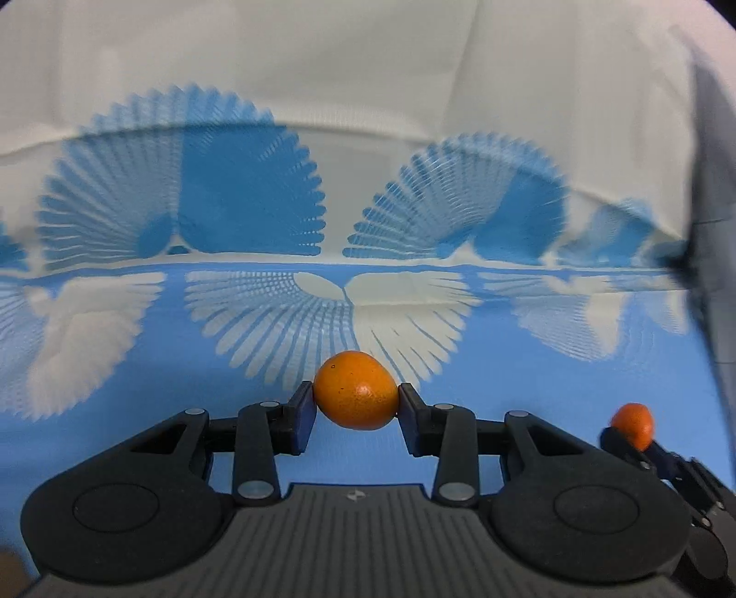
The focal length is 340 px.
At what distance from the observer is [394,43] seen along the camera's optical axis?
20.4 cm

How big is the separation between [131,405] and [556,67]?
48.2 centimetres

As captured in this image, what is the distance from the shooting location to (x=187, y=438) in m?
0.076

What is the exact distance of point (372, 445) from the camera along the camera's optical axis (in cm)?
23.9

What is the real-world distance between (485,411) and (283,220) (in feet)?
0.793

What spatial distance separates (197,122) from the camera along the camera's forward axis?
20.3cm

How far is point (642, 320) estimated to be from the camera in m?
0.407

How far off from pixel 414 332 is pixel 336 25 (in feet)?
0.867

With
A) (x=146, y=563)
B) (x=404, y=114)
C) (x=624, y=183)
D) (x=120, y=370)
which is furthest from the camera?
(x=624, y=183)

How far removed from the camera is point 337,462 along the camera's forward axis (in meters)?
0.226

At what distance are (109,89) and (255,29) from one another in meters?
0.114

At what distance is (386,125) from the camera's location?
251 millimetres

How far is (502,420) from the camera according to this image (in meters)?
0.271

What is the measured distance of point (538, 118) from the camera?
0.270m

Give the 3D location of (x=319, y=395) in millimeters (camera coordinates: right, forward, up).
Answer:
(-16, 139, -36)

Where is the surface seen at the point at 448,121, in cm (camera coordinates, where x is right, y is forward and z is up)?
(7.9, 26.0, 16.3)

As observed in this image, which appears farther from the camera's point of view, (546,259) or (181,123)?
(546,259)

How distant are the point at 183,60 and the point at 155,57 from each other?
22 mm

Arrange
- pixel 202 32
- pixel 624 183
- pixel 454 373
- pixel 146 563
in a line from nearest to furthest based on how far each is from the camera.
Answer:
pixel 146 563, pixel 202 32, pixel 454 373, pixel 624 183

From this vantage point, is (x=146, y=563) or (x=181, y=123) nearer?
(x=146, y=563)

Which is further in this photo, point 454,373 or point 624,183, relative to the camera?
point 624,183

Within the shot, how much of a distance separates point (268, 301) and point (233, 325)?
0.038m

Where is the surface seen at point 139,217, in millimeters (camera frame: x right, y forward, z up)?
(-182, 235, 75)
